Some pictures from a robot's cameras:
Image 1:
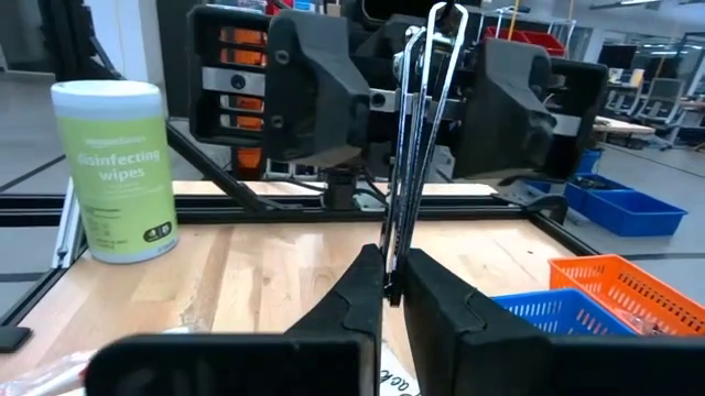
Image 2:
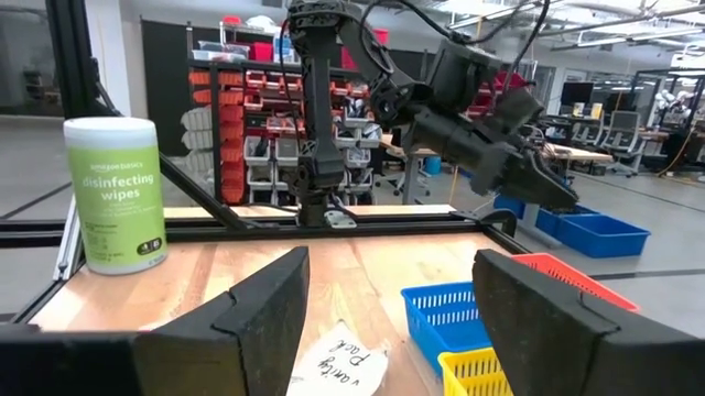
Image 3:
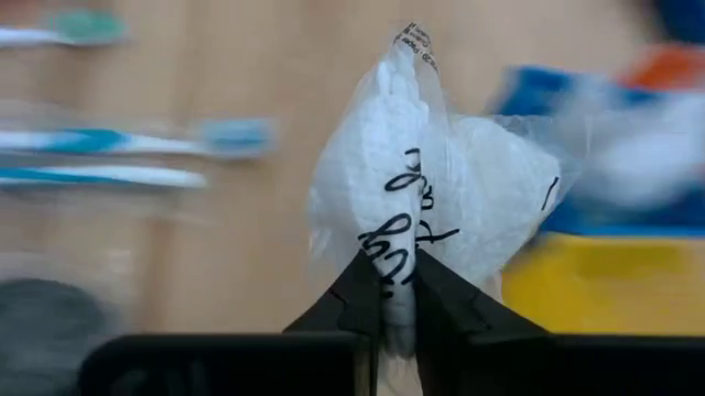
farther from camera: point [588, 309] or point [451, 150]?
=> Point [588, 309], I'd say.
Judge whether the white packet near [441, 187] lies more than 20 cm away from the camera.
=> no
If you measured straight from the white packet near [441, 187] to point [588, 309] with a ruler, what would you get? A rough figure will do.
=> Best guess: 19 cm.
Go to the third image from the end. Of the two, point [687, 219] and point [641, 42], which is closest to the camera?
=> Going with point [687, 219].
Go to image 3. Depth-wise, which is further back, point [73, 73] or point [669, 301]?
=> Point [669, 301] is deeper.
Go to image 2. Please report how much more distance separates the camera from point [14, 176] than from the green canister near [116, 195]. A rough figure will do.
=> Estimated 290 cm.
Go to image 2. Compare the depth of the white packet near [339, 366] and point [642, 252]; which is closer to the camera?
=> The white packet near [339, 366], by the look of it.
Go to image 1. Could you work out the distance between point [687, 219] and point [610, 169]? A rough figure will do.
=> I'd say 128 cm.
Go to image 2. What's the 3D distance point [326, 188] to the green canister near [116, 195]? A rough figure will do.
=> ~33 cm
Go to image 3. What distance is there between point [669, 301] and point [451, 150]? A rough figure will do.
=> Around 21 cm, point to point.
